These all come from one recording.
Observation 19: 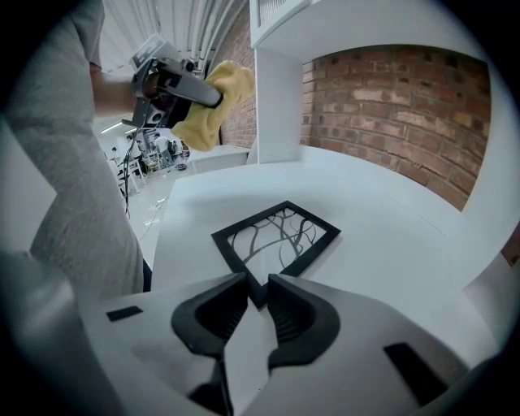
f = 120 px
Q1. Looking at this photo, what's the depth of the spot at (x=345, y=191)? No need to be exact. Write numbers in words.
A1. Twenty-nine centimetres

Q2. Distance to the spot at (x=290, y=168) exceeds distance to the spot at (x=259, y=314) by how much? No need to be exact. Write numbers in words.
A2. Thirty-seven centimetres

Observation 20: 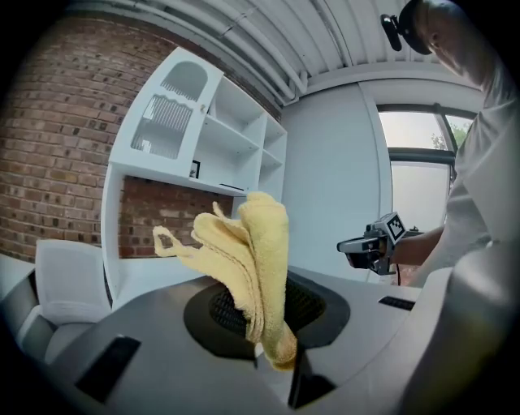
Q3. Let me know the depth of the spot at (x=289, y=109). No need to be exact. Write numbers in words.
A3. One hundred thirty-nine centimetres

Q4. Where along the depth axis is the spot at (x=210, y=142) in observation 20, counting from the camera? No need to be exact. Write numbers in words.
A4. Seventy-two centimetres

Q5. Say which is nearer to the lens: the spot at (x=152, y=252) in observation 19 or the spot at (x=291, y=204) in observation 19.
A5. The spot at (x=291, y=204) in observation 19

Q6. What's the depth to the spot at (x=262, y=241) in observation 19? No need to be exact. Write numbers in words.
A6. Sixteen centimetres

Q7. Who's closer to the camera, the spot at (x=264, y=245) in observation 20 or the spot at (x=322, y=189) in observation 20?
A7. The spot at (x=264, y=245) in observation 20

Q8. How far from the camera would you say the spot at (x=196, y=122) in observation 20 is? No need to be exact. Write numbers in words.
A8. Forty-three centimetres

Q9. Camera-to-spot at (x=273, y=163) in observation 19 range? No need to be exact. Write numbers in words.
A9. Fifty-three centimetres

